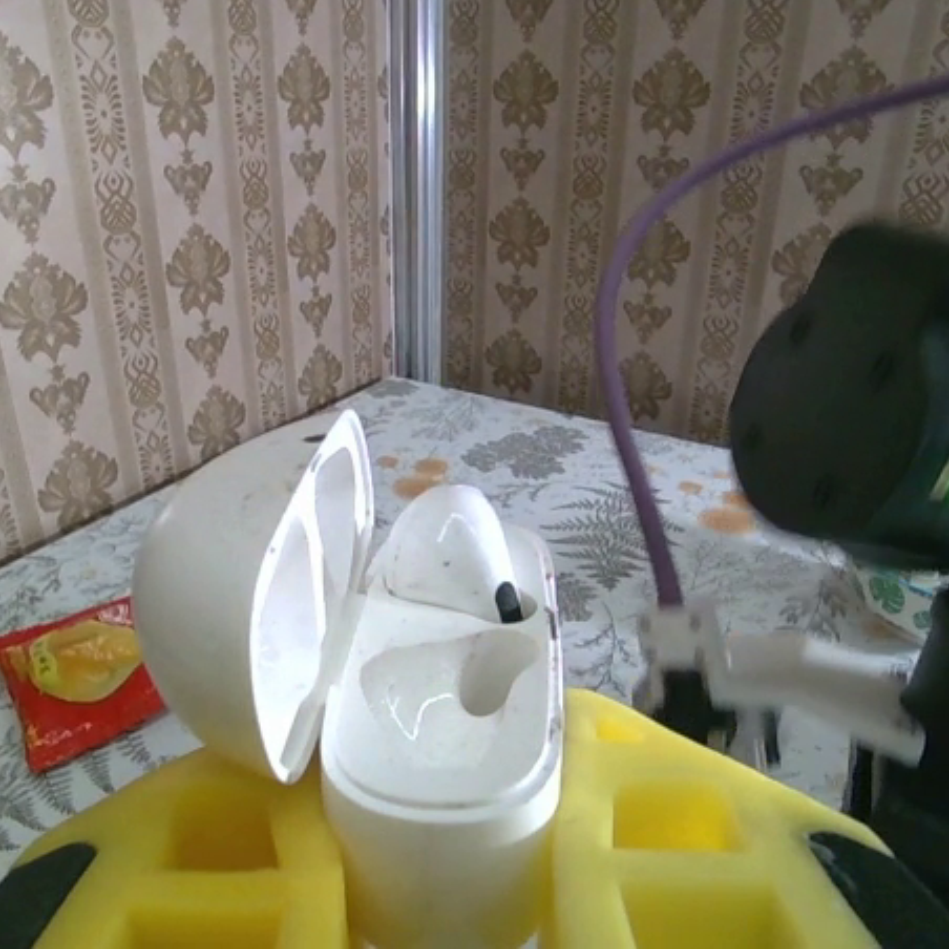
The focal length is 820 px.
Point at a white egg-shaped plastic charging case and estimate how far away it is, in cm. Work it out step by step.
Position in the image: (286, 639)
Edges: (216, 459), (545, 849)
Size in the image = √((545 - 216)² + (849 - 459)²) = 510 px
Physical size ≈ 4.4 cm
Depth = focal length × physical size / size in the image = 820 × 4.4 / 510 = 7.1 cm
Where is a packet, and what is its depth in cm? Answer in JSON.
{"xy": [76, 677], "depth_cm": 42.2}
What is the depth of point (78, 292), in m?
0.576
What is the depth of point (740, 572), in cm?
54.9
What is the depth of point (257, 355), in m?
0.744
